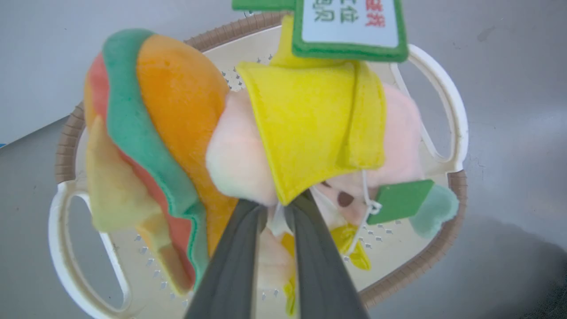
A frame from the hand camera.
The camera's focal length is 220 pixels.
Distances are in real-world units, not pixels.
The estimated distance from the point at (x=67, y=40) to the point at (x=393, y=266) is 34.3 cm.
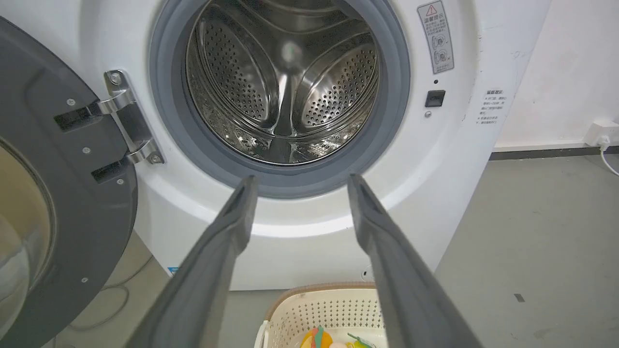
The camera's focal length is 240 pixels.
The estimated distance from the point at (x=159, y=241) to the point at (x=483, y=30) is 61.2 cm.
